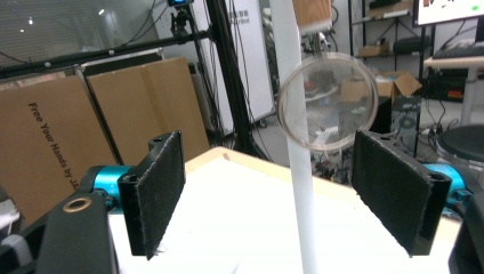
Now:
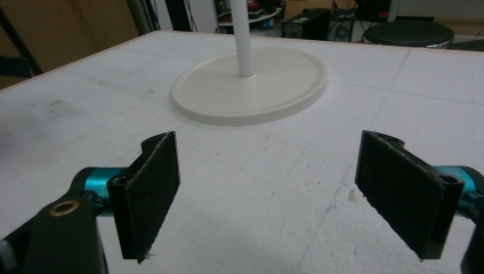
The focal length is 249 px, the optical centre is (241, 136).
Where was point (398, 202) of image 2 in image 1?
on the gripper
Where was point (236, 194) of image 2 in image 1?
out of view
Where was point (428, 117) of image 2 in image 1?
out of view
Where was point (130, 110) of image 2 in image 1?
out of view
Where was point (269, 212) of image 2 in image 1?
out of view
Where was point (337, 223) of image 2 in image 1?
out of view
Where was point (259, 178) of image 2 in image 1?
out of view
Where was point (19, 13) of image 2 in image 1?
[111, 106]
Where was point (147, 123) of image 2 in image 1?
out of view
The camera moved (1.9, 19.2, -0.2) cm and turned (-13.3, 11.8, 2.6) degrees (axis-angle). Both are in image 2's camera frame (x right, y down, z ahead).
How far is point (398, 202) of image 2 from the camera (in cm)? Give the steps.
Same point in image 1: it moves with the camera, so can't triangulate
Depth ≈ 7.7 cm
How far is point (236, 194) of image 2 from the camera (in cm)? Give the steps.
Same point in image 1: out of view, so can't triangulate
Depth ≈ 19.2 cm
